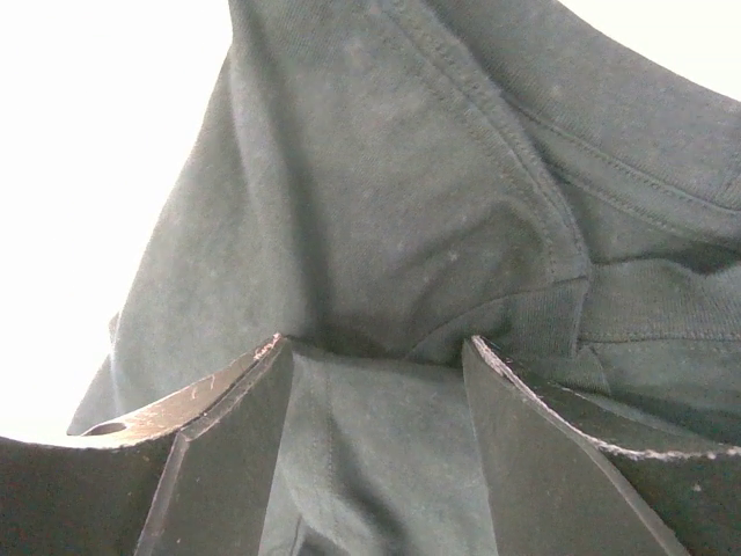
Operator: The black cloth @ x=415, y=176 sits on which side of the fingers, left or right?
Robot: right
Operator: How far must the end effector move forward until its tips are level with the black cloth?
Robot: 1.9 cm
